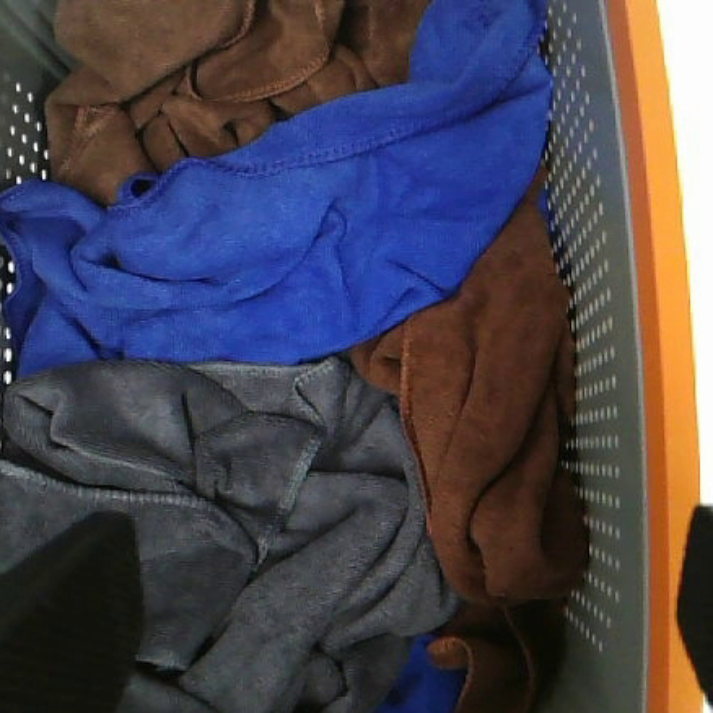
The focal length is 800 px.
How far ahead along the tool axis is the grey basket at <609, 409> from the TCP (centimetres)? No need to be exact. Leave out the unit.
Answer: 16
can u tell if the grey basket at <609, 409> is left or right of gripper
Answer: right
